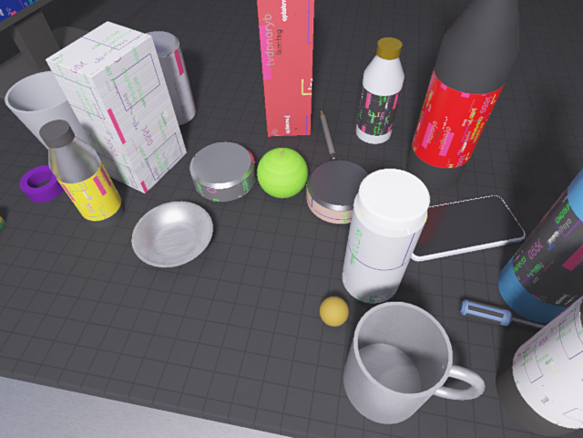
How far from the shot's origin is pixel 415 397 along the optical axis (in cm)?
30.1

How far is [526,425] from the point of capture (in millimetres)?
369

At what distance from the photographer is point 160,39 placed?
55.6 cm

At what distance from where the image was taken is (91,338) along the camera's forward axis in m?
0.430

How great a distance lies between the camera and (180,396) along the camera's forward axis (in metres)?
0.394

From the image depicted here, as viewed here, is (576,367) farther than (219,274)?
No

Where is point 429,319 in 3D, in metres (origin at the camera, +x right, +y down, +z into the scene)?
(0.115, 0.084, 0.340)

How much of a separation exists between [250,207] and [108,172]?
0.676 ft

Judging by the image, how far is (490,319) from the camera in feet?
1.390

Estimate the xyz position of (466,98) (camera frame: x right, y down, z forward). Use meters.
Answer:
(0.187, -0.129, 0.434)

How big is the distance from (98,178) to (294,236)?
23.8cm

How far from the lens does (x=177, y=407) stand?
389 millimetres

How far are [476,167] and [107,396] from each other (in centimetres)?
53.6

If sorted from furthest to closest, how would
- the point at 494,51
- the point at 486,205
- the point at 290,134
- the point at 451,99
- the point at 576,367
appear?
1. the point at 290,134
2. the point at 486,205
3. the point at 451,99
4. the point at 494,51
5. the point at 576,367

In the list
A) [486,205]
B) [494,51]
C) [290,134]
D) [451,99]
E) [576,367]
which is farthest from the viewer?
[290,134]

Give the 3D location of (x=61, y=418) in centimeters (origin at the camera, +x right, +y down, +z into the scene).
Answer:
(-54.8, 47.4, 97.0)

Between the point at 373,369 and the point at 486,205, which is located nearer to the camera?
the point at 373,369

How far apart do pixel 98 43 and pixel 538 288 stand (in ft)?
1.719

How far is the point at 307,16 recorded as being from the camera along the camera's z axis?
0.473 meters

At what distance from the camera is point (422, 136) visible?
1.662ft

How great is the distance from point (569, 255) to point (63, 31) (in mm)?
905

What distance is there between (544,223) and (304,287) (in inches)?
9.71
